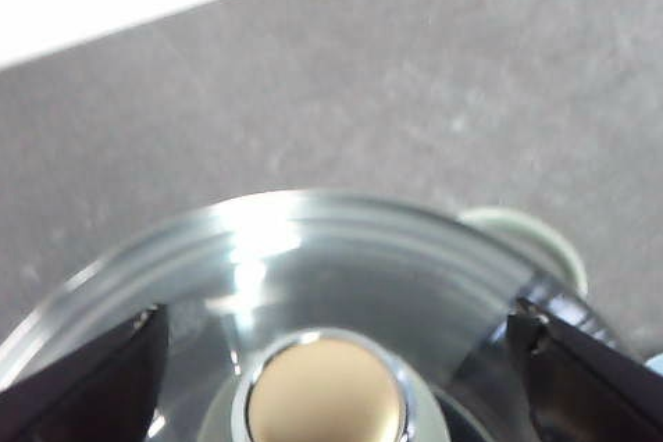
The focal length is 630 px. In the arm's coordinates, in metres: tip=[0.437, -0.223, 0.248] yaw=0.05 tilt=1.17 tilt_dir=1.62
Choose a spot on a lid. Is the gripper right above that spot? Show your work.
Lid: at (252, 270)
Spot straight below the gripper: (340, 416)
Error right in the picture ≈ -0.038 m
Error up in the picture ≈ 0.099 m
Picture right, in the arm's axes = (cos(yaw), sin(yaw)) = (cos(0.05), sin(0.05)) = (0.999, 0.050)
Picture up, in the arm's axes = (-sin(yaw), cos(yaw)) = (-0.050, 0.999)
Move = error right · picture right + error up · picture up = -0.038 · (0.999, 0.050) + 0.099 · (-0.050, 0.999) = (-0.043, 0.097) m
Goal = tip + move = (0.437, -0.223) + (-0.043, 0.097) = (0.394, -0.126) m
Distance to move = √((-0.043)² + 0.097²) = 0.106 m
Lined up (within 0.02 m)? 0.106 ≥ 0.02, so no
